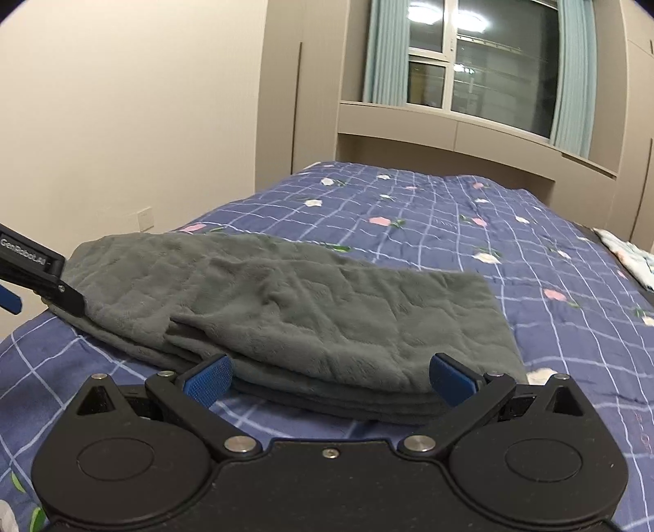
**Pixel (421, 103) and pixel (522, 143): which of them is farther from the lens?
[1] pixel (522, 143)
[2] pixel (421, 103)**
2

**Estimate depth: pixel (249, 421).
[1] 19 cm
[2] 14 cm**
1

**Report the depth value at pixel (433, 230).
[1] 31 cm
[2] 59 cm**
2

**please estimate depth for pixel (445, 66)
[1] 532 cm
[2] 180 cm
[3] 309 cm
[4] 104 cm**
2

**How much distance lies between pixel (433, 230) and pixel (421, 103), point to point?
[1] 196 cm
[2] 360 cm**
1

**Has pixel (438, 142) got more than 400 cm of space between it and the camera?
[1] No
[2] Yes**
1

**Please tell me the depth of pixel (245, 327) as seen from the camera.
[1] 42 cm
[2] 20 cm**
2

